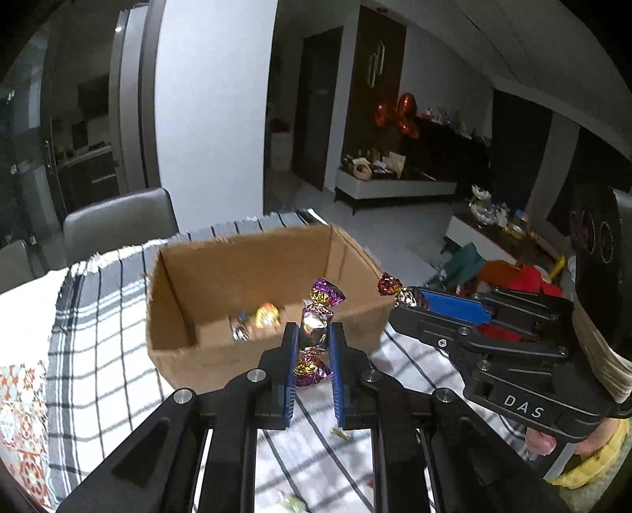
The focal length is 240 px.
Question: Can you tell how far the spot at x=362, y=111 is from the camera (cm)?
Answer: 206.8 centimeters

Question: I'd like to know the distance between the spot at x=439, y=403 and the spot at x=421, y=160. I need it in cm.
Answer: 320.5 centimeters

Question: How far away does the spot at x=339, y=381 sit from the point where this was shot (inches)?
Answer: 3.0 inches

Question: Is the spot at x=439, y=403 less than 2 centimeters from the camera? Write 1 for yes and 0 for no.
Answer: 0

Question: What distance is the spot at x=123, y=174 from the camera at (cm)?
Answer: 105.6 centimeters

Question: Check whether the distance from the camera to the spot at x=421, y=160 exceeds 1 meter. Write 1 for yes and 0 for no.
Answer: 1

